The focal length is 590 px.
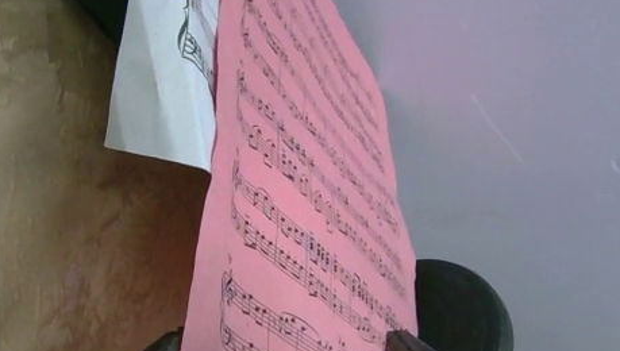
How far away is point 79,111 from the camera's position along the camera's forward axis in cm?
19.4

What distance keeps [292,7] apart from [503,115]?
191mm

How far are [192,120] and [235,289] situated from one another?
4.9cm

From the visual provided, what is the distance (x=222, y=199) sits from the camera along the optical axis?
16.9 cm

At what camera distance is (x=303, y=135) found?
0.850 feet

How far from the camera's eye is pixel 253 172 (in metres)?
0.198

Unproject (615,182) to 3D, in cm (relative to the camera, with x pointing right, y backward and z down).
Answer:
(20.6, -39.9, 0.5)

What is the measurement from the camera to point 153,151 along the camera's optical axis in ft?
0.494

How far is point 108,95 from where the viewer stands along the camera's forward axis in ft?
0.678

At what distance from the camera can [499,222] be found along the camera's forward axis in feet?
1.453

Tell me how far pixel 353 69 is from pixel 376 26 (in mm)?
59

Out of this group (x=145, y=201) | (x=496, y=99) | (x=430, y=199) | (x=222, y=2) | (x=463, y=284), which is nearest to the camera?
(x=222, y=2)

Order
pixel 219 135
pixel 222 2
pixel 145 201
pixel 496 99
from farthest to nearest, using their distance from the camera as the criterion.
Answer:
pixel 496 99, pixel 145 201, pixel 222 2, pixel 219 135

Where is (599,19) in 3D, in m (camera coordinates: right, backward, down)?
(0.179, -0.370, -0.096)

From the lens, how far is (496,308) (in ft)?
1.074

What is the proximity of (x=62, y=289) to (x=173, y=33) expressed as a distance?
0.089 m

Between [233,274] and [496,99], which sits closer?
[233,274]

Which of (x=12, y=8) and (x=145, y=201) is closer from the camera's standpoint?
(x=12, y=8)

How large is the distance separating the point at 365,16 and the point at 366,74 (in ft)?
0.138

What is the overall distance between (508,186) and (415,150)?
73 millimetres

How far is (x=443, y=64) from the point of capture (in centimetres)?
41.8

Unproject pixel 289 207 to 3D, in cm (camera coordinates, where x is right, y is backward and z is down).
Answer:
(-0.8, -21.8, 1.2)

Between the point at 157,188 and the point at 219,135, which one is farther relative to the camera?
the point at 157,188
